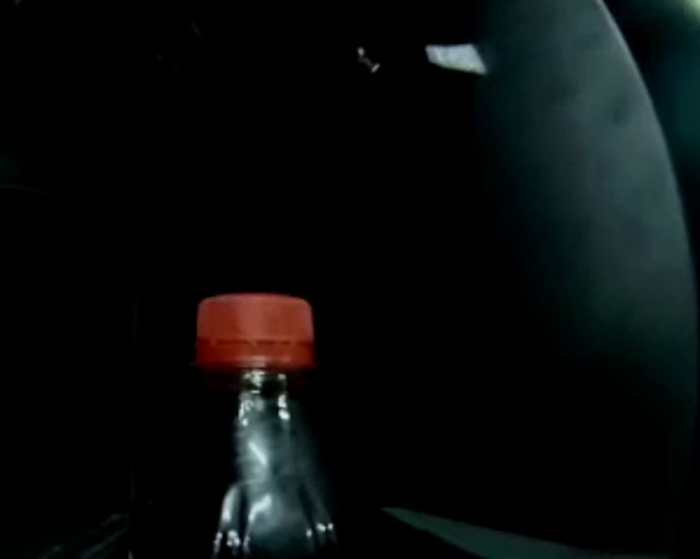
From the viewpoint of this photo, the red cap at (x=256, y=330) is 3.0 inches away.
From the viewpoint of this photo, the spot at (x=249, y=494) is 2.3 inches away.
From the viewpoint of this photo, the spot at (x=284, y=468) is 2.5 inches away.
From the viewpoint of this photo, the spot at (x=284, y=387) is 2.9 inches away.
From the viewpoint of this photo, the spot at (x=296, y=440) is 2.7 inches away.
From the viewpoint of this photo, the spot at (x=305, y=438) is 2.8 inches away.
